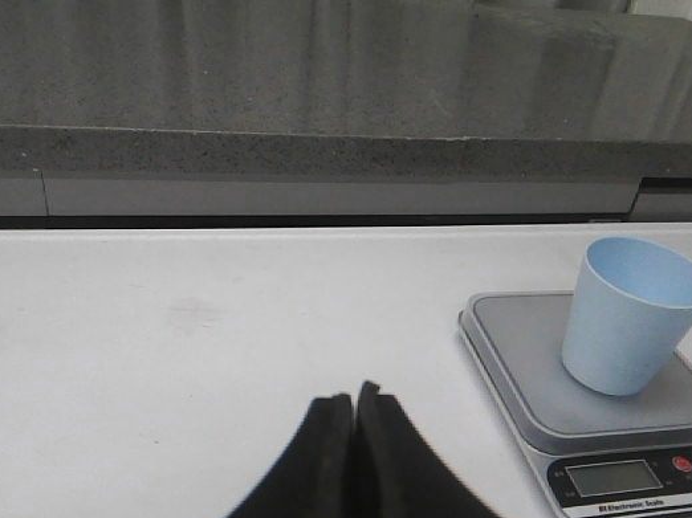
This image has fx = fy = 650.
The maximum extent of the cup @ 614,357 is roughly 0.102 meters.
